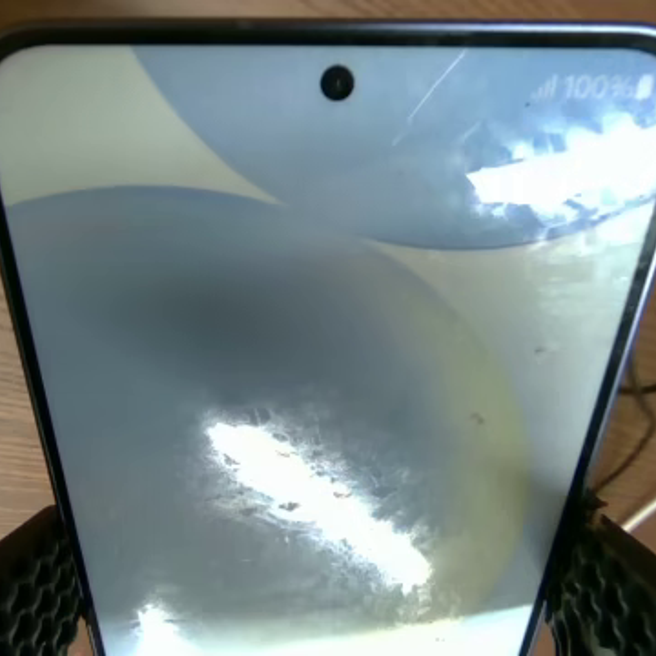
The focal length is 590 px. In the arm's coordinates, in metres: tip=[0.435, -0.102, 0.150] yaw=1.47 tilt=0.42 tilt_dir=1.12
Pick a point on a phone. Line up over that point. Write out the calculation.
Phone: at (328, 215)
Spot straight below the gripper: (284, 538)
Error right in the image ≈ 0.005 m
Error up in the image ≈ 0.055 m
Image right, in the arm's axes = (cos(yaw), sin(yaw)) = (cos(1.47), sin(1.47)) = (0.101, 0.995)
Image up, in the arm's axes = (-sin(yaw), cos(yaw)) = (-0.995, 0.101)
Move = error right × image right + error up × image up = 0.005 × (0.101, 0.995) + 0.055 × (-0.995, 0.101) = (-0.054, 0.011) m
Target = tip + move = (0.435, -0.102) + (-0.054, 0.011) = (0.381, -0.091) m
Length of the move = √((-0.054)² + 0.011²) = 0.055 m
Lined up to begin with (within 0.02 m)? 0.055 ≥ 0.02, so no
